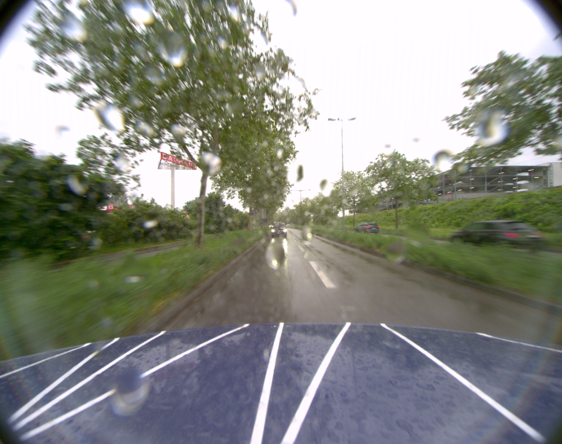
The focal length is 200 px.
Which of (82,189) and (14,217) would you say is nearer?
(14,217)

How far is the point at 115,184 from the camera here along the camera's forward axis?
10612 millimetres

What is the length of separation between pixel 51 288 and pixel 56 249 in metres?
6.61

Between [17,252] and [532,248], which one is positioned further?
[532,248]

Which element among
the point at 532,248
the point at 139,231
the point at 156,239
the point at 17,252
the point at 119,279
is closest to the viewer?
the point at 119,279

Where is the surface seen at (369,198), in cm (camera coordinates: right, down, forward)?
(1725, -502, 3897)

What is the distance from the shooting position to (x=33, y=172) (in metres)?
7.90

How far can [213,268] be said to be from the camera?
633 cm

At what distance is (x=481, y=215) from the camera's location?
28.0m

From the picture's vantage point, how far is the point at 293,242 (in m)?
16.4

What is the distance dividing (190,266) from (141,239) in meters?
13.5

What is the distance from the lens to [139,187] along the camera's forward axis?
10.7 meters

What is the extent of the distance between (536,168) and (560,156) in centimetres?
10495

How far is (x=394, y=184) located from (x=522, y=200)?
16.3m

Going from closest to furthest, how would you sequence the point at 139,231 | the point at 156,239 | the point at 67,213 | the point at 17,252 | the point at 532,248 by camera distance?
the point at 17,252, the point at 532,248, the point at 67,213, the point at 139,231, the point at 156,239

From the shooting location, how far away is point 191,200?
31.6 m

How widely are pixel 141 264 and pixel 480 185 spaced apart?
107102 millimetres

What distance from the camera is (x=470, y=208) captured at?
3161 centimetres

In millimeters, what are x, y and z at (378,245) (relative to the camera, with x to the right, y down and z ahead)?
(4607, 1001, 9428)

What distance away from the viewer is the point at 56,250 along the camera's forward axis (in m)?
8.35

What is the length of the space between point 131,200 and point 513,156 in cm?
2774

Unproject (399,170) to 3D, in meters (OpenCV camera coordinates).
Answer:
(13.58, -6.19, 22.89)

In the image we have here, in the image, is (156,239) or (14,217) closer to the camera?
(14,217)
